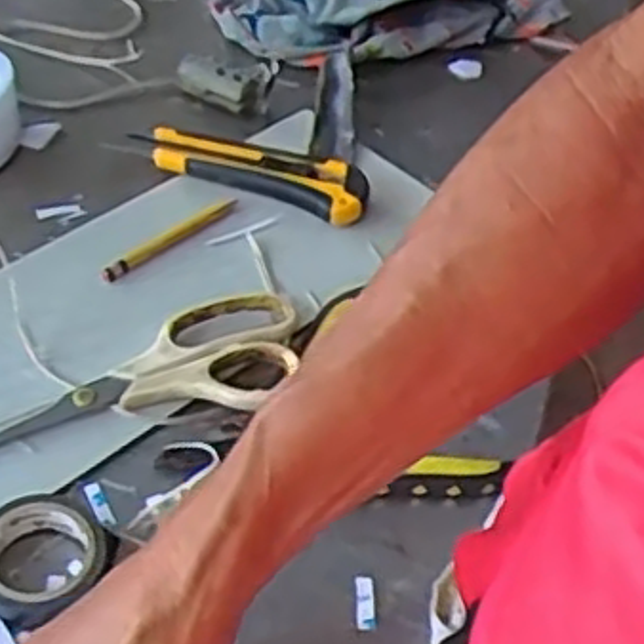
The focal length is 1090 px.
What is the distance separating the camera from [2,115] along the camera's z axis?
2.112 ft

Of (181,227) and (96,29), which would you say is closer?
(181,227)

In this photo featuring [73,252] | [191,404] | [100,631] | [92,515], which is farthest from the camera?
[73,252]

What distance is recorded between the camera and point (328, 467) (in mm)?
368

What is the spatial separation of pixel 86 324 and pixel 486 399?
26.3cm

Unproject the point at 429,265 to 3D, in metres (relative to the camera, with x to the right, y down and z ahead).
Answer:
(0.037, -0.019, 0.374)

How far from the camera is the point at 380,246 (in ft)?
2.111

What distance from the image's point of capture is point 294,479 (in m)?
0.363

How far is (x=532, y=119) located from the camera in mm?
380

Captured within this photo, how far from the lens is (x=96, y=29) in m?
0.765

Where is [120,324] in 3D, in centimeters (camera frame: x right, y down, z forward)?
(-10.8, 0.2, 58.2)

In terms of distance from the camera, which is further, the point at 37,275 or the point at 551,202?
the point at 37,275

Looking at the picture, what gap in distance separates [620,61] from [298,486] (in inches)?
7.02

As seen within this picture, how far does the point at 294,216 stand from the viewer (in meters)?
0.649

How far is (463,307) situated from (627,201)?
66 millimetres

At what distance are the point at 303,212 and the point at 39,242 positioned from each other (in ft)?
0.511

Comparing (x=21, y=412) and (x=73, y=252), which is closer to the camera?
(x=21, y=412)

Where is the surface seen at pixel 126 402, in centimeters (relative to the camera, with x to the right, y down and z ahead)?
(-9.7, 4.0, 53.6)

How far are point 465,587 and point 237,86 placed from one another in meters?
0.399

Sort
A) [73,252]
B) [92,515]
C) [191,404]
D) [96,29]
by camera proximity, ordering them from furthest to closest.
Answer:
[96,29] > [73,252] > [191,404] > [92,515]

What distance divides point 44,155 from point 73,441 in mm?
224

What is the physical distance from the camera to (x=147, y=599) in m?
0.351

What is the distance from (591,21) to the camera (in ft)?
3.028
